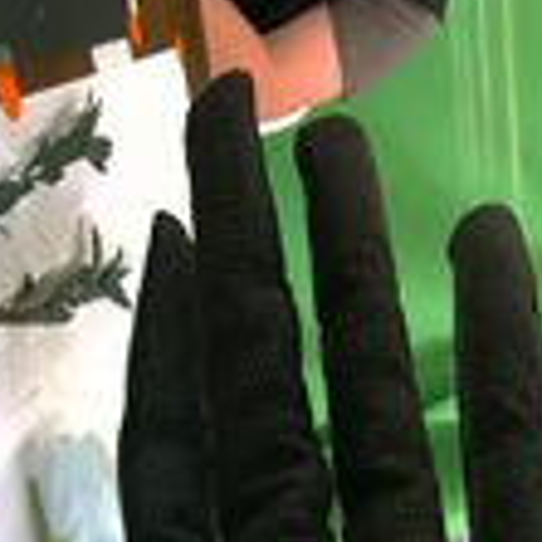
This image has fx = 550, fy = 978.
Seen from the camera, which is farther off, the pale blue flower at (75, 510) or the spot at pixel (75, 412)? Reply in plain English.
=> In terms of distance to the camera, between the pale blue flower at (75, 510) and the spot at pixel (75, 412) the larger belongs to the spot at pixel (75, 412).
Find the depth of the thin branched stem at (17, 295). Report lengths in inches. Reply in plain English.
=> In camera coordinates, the thin branched stem at (17, 295) has a depth of 10 in.
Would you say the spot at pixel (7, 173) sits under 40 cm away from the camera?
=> Yes
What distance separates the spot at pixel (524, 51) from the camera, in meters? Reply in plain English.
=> The distance from the camera to the spot at pixel (524, 51) is 1.38 m.
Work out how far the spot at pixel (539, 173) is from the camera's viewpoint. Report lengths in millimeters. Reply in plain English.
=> From where the picture was taken, the spot at pixel (539, 173) is about 1432 mm away.
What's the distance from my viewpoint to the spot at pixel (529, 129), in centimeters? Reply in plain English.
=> The camera sees the spot at pixel (529, 129) at a depth of 141 cm.
